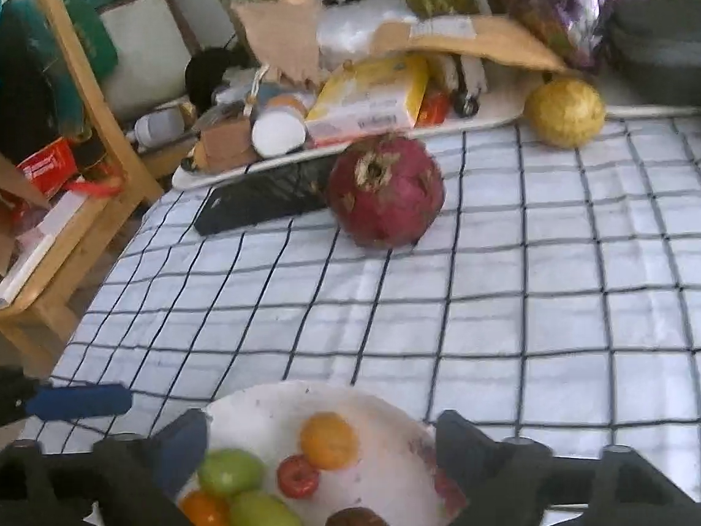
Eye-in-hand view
<question>For a vector drawn from the small orange at pixel x=329, y=442 to the round yellow-green fruit at pixel x=565, y=110 in image coordinates, does its horizontal component point right or left?</question>
<answer>right</answer>
<question>After rotating the frame by 180°, which direction from the round yellow-green fruit at pixel x=565, y=110, left or right, would you look to find the small orange at pixel x=329, y=442?</question>
<answer>right</answer>
